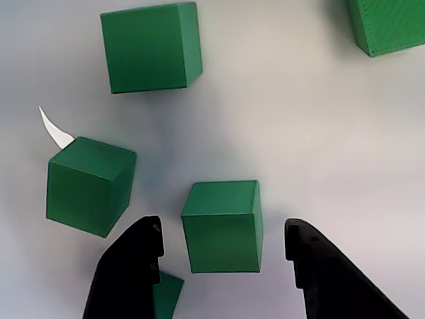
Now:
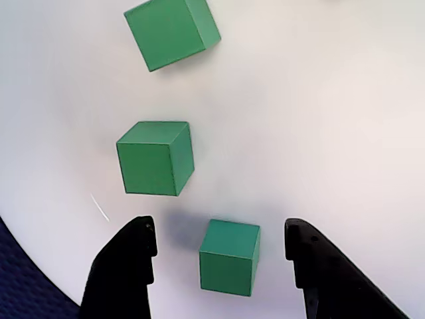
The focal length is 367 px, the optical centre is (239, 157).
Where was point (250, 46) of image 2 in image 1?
[228, 88]
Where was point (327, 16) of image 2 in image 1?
[329, 79]
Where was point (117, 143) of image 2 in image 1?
[50, 162]
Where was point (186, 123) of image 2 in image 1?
[134, 154]
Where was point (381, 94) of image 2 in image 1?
[359, 179]
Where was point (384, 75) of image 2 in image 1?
[369, 160]
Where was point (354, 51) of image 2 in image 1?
[346, 127]
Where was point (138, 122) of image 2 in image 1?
[78, 137]
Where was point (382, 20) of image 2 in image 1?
[389, 101]
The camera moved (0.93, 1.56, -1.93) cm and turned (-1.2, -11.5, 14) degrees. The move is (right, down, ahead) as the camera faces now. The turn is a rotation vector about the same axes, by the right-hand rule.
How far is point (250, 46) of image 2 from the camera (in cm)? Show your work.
In image 1: (228, 88)
Lens distortion: too large to triangulate
Depth ≈ 12.5 cm
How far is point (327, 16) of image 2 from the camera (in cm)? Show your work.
In image 1: (329, 79)
Lens distortion: too large to triangulate
Depth ≈ 11.5 cm
